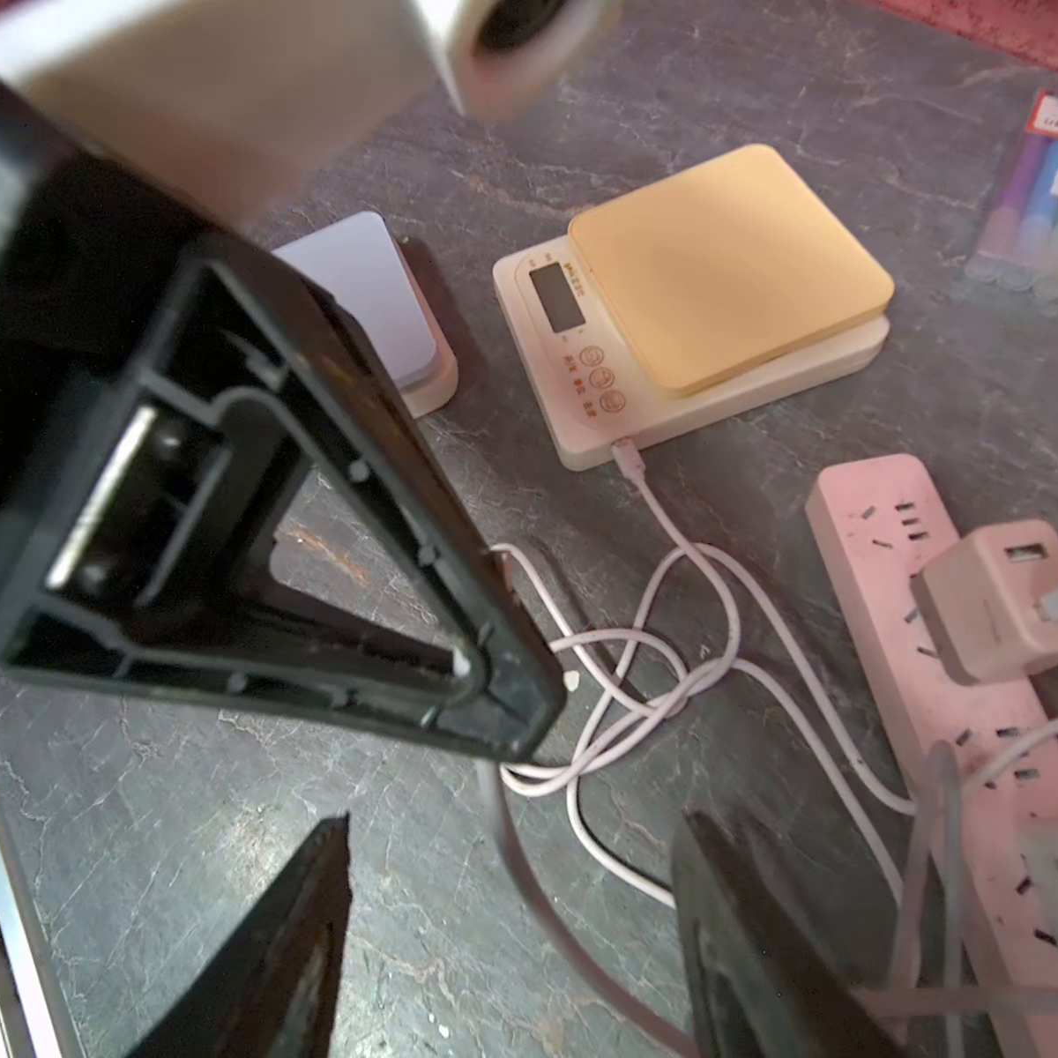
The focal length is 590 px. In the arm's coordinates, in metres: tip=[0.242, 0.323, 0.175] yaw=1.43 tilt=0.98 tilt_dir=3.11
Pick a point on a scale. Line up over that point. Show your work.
Scale: pixel (730, 265)
Where the gripper would land: (571, 864)
Offset right in the picture ≈ 0.096 m
Offset up in the picture ≈ 0.252 m
Picture right, in the arm's axes = (cos(yaw), sin(yaw)) = (cos(1.43), sin(1.43)) = (0.140, 0.990)
Picture up, in the arm's axes = (-sin(yaw), cos(yaw)) = (-0.990, 0.140)
Move = offset right * picture right + offset up * picture up = 0.096 * (0.140, 0.990) + 0.252 * (-0.990, 0.140) = (-0.236, 0.130) m
Goal = tip + move = (0.242, 0.323) + (-0.236, 0.130) = (0.006, 0.453) m
Distance to move = sqrt((-0.236)^2 + 0.130^2) = 0.269 m
Lined up before moving (within 0.02 m)? 0.269 >= 0.02, so no
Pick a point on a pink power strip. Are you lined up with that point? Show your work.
Pink power strip: pixel (948, 704)
Where the gripper would land: (571, 864)
Offset right in the picture ≈ 0.139 m
Offset up in the picture ≈ 0.048 m
Picture right, in the arm's axes = (cos(yaw), sin(yaw)) = (cos(1.43), sin(1.43)) = (0.140, 0.990)
Picture up, in the arm's axes = (-sin(yaw), cos(yaw)) = (-0.990, 0.140)
Move = offset right * picture right + offset up * picture up = 0.139 * (0.140, 0.990) + 0.048 * (-0.990, 0.140) = (-0.028, 0.144) m
Goal = tip + move = (0.242, 0.323) + (-0.028, 0.144) = (0.214, 0.467) m
Distance to move = sqrt((-0.028)^2 + 0.144^2) = 0.147 m
Lined up (within 0.02 m)? 0.147 >= 0.02, so no
